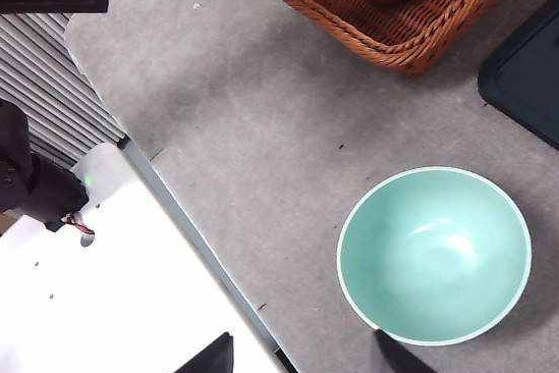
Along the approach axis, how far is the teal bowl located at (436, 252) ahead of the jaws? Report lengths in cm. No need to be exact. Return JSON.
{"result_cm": 21}

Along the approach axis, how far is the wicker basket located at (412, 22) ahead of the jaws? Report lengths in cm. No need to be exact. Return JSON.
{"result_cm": 36}

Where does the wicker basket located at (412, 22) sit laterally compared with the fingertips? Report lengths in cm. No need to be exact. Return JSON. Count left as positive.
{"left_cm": -10}

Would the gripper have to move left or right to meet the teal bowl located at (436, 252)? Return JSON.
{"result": "right"}

